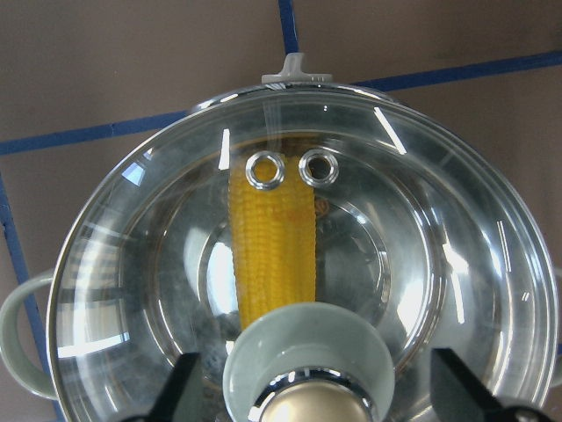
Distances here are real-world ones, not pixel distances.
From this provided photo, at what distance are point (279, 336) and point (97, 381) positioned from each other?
0.108 meters

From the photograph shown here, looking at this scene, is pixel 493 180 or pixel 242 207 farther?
pixel 242 207

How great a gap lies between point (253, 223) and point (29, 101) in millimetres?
207

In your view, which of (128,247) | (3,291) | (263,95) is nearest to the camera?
(263,95)

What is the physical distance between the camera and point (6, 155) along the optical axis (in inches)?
12.03

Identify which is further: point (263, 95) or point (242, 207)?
point (242, 207)

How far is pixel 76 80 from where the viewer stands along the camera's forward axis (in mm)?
296

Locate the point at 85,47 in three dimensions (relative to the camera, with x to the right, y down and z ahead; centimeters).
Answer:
(-14.5, -11.6, 29.2)

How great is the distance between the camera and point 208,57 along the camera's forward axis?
0.294 meters

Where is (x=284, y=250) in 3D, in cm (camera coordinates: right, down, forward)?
(-0.1, 2.3, 22.5)

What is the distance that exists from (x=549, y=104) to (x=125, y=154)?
0.321 metres

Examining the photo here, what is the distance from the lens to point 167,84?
29.8cm

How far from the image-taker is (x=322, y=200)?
262 mm

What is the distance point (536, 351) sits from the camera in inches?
7.62

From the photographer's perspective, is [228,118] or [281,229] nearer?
[228,118]

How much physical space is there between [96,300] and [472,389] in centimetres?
17.0

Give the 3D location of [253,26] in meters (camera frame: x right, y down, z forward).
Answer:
(-0.024, -0.130, 0.291)

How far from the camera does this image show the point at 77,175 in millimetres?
309

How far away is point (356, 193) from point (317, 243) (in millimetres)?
49

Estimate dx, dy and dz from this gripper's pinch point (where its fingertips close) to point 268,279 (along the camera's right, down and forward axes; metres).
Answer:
(-0.021, -0.020, 0.068)

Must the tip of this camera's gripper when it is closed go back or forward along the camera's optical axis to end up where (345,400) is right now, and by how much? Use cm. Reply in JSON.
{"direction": "back", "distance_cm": 2.4}

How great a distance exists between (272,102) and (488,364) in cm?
17.5

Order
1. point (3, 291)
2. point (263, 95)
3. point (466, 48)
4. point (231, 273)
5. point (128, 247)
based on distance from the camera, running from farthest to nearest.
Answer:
point (3, 291) → point (466, 48) → point (231, 273) → point (128, 247) → point (263, 95)

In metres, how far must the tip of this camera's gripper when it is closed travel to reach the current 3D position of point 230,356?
0.033

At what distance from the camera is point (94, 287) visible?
0.198 meters

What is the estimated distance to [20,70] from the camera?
29.5cm

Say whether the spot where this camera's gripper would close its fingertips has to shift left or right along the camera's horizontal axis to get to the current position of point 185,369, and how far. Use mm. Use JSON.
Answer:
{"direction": "left", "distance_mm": 43}
